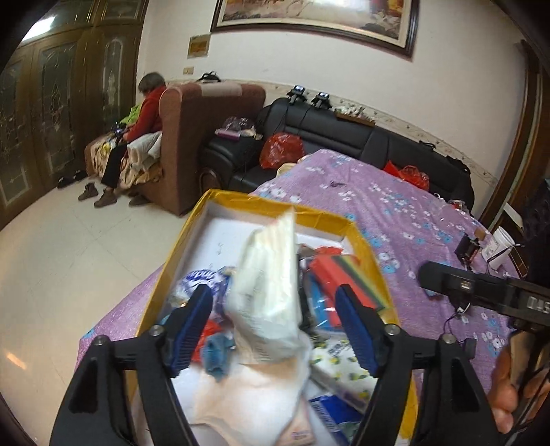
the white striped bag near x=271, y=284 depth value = 151 millimeters.
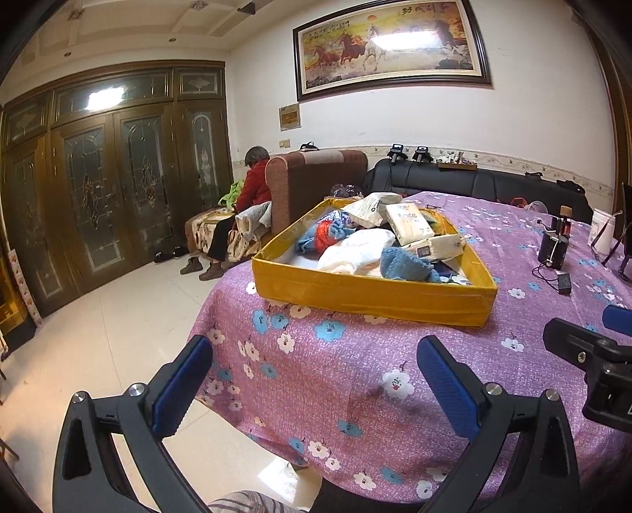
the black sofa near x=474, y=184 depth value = 1346 millimeters.
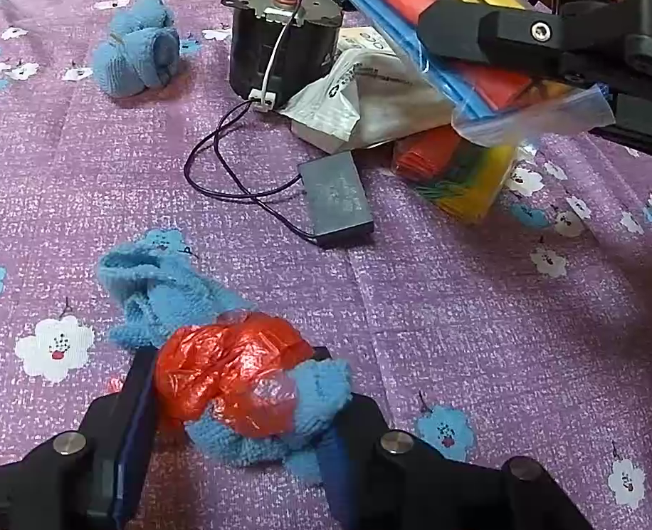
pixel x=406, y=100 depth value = 192 millimeters.
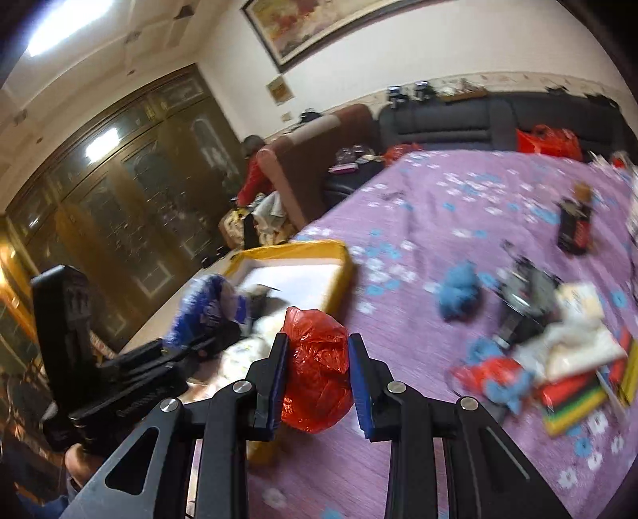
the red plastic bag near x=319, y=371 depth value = 109 millimeters.
